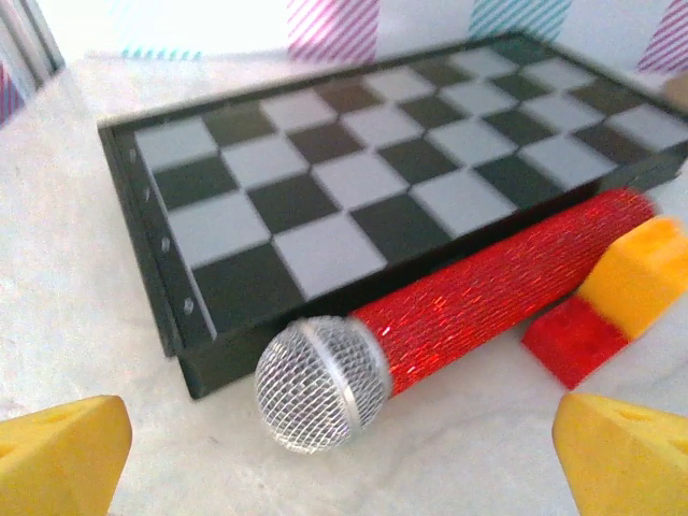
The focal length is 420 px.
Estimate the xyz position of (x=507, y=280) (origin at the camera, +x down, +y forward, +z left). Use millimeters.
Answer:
(9, 189, -76)

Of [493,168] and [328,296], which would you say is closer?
[328,296]

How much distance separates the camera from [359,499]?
164 millimetres

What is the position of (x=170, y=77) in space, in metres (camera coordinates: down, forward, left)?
(-0.170, 0.392, 0.157)

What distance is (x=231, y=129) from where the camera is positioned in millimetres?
261

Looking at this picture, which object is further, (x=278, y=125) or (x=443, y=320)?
(x=278, y=125)

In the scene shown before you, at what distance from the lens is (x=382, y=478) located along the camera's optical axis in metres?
0.17

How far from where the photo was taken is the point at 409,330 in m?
0.17

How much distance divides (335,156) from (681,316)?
0.21m

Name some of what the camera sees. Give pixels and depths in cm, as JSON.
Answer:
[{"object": "microphone", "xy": [323, 382], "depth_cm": 14.6}]

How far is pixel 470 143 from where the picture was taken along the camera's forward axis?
256 mm

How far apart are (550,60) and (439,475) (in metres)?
0.32

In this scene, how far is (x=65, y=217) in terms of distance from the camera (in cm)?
26.5

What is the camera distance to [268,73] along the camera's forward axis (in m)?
0.40

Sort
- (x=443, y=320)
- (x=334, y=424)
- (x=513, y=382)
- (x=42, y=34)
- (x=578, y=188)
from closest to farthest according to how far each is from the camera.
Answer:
(x=334, y=424)
(x=443, y=320)
(x=513, y=382)
(x=578, y=188)
(x=42, y=34)

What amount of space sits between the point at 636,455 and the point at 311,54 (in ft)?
1.43

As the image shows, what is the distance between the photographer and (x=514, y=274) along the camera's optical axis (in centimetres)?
19.1

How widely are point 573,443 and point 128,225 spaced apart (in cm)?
19.8
